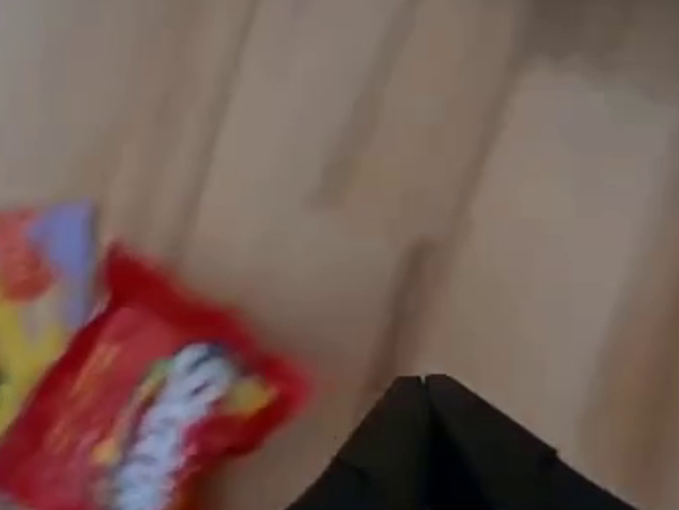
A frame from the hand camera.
Which way should I jog the tool to line it up with the red pack, left or right?
left
camera to the red pack distance pls
6.0 in
